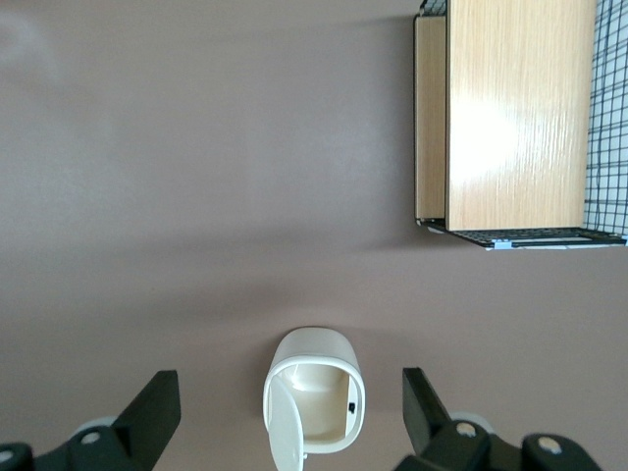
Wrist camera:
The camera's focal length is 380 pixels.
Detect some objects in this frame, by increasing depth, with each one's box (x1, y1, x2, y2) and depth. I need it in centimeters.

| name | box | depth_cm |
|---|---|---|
| black wire mesh rack | [421, 0, 628, 248] | 40.7 |
| light wooden shelf | [415, 0, 596, 231] | 41.9 |
| white plastic trash bin | [263, 328, 365, 471] | 58.4 |

